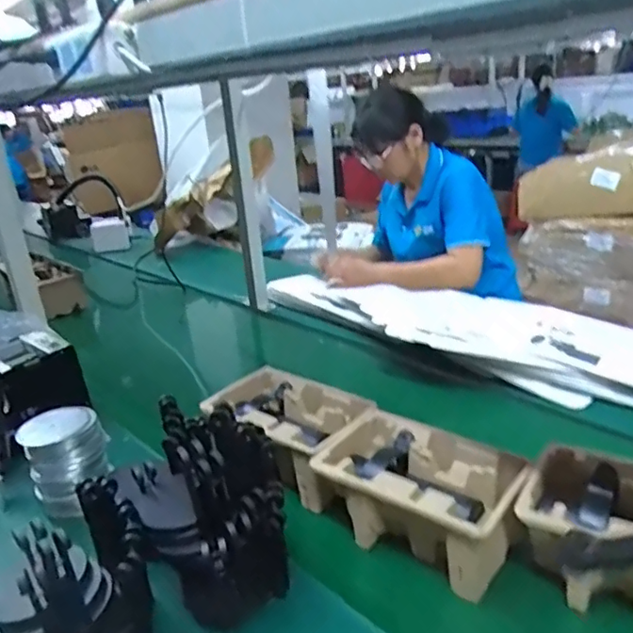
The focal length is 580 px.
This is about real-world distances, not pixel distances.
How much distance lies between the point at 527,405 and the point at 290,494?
0.439 meters

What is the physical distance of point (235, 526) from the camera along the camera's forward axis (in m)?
0.553

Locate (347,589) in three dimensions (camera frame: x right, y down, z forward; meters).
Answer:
(0.038, 0.340, 0.719)

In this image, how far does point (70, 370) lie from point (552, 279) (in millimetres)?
1714

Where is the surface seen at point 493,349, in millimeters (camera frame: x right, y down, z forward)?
(314, 59, 1026)

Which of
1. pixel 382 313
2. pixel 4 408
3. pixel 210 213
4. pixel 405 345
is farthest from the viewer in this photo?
pixel 210 213

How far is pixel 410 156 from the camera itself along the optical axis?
1.573 meters

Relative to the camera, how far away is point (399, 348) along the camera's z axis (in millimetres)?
1116

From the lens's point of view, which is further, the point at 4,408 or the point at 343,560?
the point at 4,408

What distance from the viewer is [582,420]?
0.924 m

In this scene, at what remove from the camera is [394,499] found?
2.034 feet

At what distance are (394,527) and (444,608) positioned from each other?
0.104 m

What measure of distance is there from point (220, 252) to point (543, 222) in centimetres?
126.2

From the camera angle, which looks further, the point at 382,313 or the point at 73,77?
the point at 382,313

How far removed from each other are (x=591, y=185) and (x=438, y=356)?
1213 mm

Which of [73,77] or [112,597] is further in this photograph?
[73,77]

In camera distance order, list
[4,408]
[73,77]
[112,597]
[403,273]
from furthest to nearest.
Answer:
[403,273], [4,408], [73,77], [112,597]

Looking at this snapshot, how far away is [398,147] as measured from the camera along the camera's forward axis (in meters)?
1.554

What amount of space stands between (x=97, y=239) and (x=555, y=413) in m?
2.166

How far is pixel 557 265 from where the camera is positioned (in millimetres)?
2072

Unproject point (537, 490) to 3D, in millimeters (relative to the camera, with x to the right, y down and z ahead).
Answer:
(237, 187, 620)

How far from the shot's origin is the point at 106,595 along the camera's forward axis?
0.590 meters

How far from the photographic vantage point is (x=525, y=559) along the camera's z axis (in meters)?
0.639
